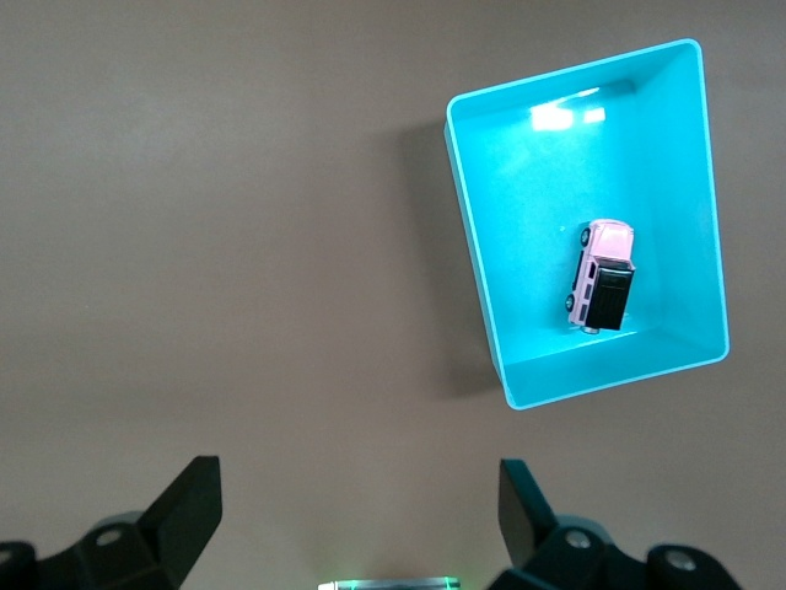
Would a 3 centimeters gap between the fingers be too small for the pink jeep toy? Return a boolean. True
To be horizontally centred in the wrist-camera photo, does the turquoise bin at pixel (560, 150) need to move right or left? Left.
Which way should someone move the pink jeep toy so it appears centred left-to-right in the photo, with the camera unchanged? Left.
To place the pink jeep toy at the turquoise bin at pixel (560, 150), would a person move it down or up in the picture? Up.
